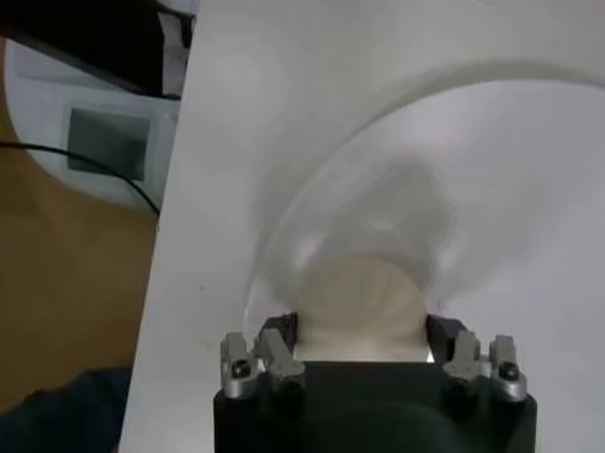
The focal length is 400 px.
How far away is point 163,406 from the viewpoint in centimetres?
26.5

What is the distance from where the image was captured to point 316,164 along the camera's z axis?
0.258m

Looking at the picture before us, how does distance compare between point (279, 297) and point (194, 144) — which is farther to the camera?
point (194, 144)

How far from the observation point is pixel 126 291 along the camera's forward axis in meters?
1.083

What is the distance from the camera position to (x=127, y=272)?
1.083 meters

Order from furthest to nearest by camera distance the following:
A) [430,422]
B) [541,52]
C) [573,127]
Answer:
[541,52]
[573,127]
[430,422]

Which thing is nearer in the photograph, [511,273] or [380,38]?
[511,273]

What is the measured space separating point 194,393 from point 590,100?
11.57 inches

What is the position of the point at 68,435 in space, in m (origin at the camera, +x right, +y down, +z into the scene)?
(-0.432, 0.388, 0.789)

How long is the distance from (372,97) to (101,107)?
2.411ft

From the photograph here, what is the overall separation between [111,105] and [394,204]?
756 mm

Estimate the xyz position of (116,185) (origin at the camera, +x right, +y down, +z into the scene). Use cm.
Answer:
(-37.5, -8.4, 85.9)

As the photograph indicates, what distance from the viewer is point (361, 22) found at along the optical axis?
0.257 meters

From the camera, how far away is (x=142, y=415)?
0.876 ft

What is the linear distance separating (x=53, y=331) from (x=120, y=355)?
7.60 inches

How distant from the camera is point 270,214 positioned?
261 millimetres

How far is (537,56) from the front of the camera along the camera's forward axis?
0.239 metres
